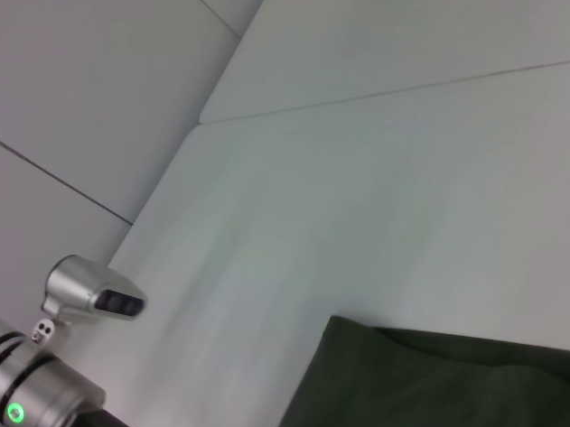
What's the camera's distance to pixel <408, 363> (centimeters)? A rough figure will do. I'd estimate 38 cm.
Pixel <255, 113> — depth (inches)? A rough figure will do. Roughly 31 in from the viewpoint.
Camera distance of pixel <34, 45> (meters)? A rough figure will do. 0.78 m or so.
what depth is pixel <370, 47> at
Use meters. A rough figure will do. About 0.65 m from the camera.
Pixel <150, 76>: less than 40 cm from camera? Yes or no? No
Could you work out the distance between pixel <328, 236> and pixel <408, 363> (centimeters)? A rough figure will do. The distance is about 17 cm.
